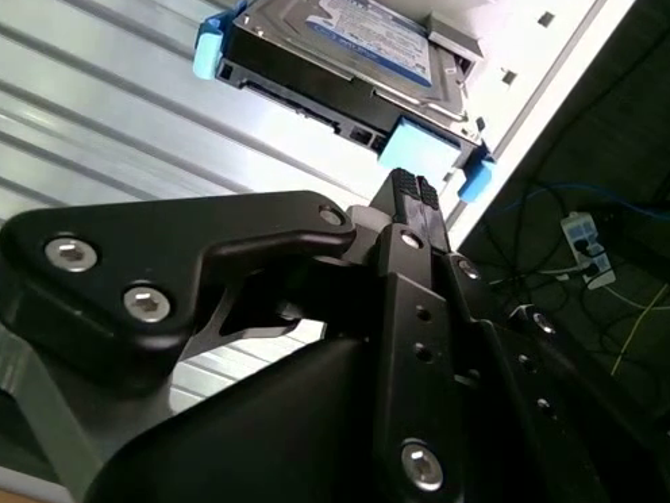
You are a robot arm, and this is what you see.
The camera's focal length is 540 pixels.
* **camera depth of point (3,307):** 7.3 centimeters
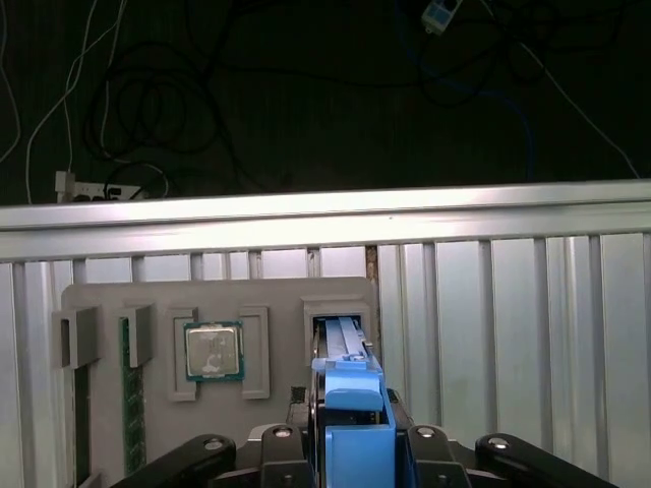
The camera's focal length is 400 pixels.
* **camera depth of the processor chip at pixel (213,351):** 25.4 centimeters
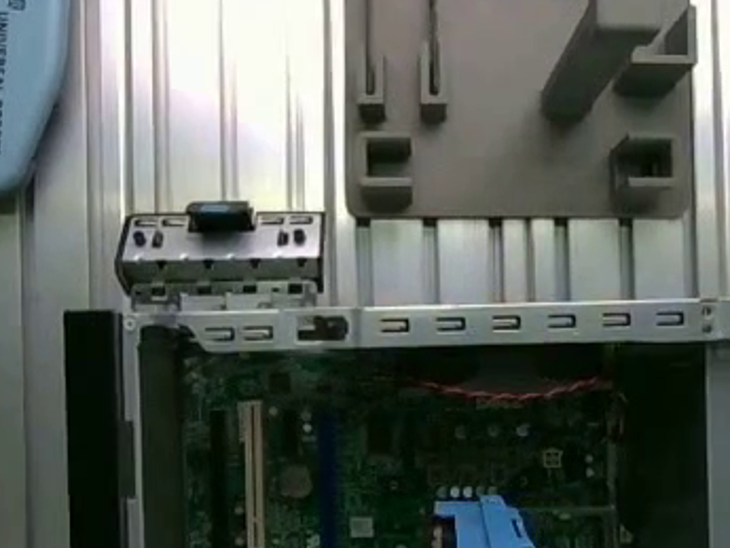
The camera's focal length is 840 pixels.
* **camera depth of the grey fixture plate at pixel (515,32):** 51.1 centimeters
